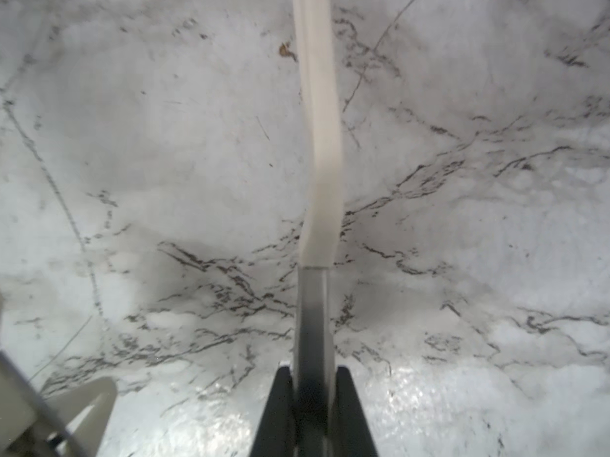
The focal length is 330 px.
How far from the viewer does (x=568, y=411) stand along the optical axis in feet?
0.42

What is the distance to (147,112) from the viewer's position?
12.6 centimetres

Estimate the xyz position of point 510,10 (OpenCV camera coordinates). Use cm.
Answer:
(7.7, -7.6, 11.4)

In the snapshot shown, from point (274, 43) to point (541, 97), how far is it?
0.335 feet

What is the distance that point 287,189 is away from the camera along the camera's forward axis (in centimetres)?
12.6

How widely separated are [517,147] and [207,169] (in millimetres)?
118

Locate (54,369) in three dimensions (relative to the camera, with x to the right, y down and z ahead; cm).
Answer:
(-9.9, 5.2, 14.0)

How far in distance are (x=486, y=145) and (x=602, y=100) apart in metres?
0.04

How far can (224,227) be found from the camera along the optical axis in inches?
5.10

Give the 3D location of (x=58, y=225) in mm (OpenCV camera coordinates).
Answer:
(-96, -2, 133)

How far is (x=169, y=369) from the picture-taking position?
13.7 cm

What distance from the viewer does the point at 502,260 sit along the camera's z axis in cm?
12.4

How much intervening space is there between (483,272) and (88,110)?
0.16 metres

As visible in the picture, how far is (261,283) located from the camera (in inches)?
5.16

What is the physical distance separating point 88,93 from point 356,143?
104 mm

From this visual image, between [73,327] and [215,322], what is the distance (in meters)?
0.06

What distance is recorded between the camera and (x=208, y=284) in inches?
5.21

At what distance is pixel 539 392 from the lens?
0.424 feet
